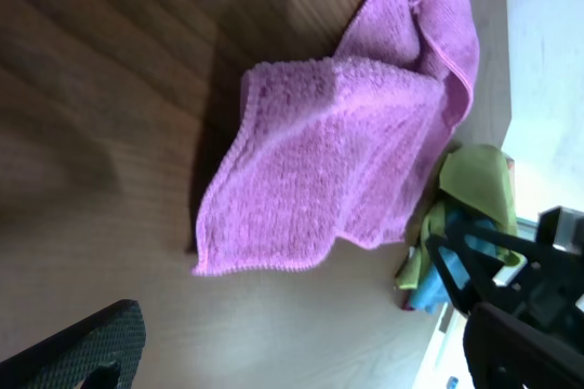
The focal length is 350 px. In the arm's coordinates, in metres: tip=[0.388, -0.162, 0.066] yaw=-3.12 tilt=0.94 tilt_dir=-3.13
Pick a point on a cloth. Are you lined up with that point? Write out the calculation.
Cloth: at (347, 96)
Going straight down, the gripper lands at: (138, 228)
Offset right in the image ~ 0.086 m
Offset up in the image ~ 0.042 m
Image right, in the arm's axes = (cos(yaw), sin(yaw)) = (cos(-3.12), sin(-3.12)) = (-1.000, -0.022)
Image up, in the arm's axes = (-sin(yaw), cos(yaw)) = (0.022, -1.000)
Move = offset right * image right + offset up * image up = 0.086 * (-1.000, -0.022) + 0.042 * (0.022, -1.000) = (-0.085, -0.044) m
New position = tip + move = (0.388, -0.162) + (-0.085, -0.044) = (0.303, -0.206) m
Length of the move = sqrt((-0.085)**2 + (-0.044)**2) = 0.096 m
Lined up (within 0.02 m)? 0.096 >= 0.02, so no
